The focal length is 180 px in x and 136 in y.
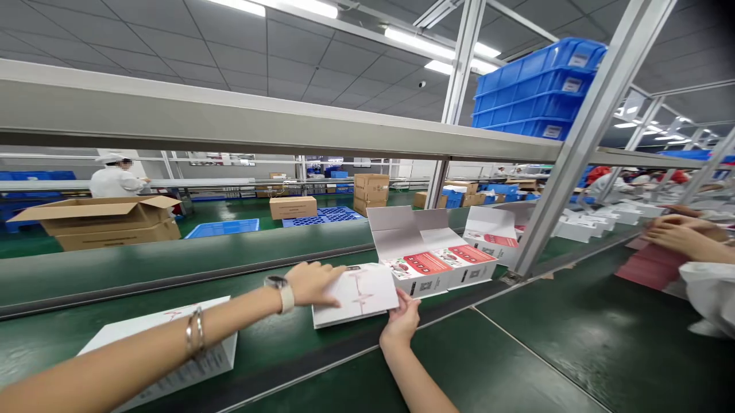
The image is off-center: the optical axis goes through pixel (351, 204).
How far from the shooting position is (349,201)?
163.96 inches

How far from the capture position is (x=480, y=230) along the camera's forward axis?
0.720 metres

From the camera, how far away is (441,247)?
0.577m

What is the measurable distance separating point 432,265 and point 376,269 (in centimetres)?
19.0

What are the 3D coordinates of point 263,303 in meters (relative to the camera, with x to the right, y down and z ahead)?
(-0.115, 0.171, 0.232)

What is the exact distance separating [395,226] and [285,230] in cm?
64.2

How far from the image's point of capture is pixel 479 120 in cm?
49.5

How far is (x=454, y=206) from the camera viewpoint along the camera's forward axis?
12.413 feet

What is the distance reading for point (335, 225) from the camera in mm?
1010

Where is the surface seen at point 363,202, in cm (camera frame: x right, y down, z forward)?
(18.0, -5.6, 294.1)

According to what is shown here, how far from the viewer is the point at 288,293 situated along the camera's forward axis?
248 millimetres

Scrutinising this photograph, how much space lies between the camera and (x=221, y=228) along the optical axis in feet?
4.546

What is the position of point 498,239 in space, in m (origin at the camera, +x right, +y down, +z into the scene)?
(0.530, 0.167, 0.641)

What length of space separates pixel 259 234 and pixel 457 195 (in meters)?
3.977

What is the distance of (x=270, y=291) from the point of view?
0.245 meters
